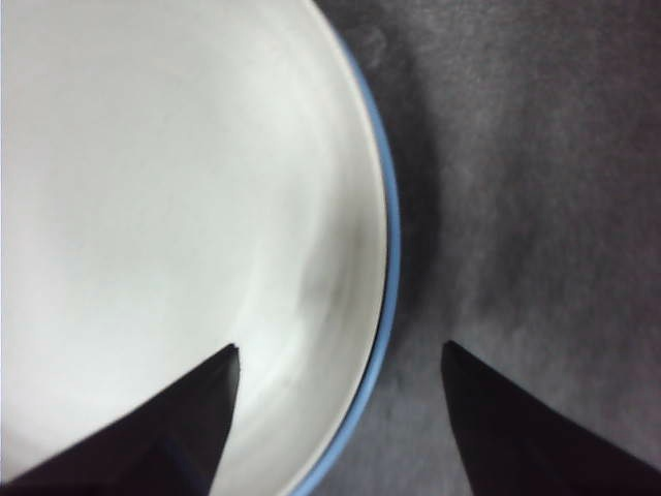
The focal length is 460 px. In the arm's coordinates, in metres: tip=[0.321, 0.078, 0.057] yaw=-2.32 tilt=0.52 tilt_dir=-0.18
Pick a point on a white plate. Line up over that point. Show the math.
White plate: pixel (193, 193)
Where the gripper would land: (352, 352)
Offset right in the image ≈ -0.062 m
Offset up in the image ≈ 0.050 m
Image right, in the arm's axes = (cos(yaw), sin(yaw)) = (cos(-2.32), sin(-2.32)) = (-0.681, -0.732)
Image up, in the arm's axes = (-sin(yaw), cos(yaw)) = (0.732, -0.681)
Move = offset right × image right + offset up × image up = -0.062 × (-0.681, -0.732) + 0.050 × (0.732, -0.681) = (0.079, 0.011) m
Target = tip + move = (0.321, 0.078) + (0.079, 0.011) = (0.400, 0.089) m
Length of the move = √(0.079² + 0.011²) = 0.080 m
Lined up to begin with (within 0.02 m)? 0.080 ≥ 0.02, so no
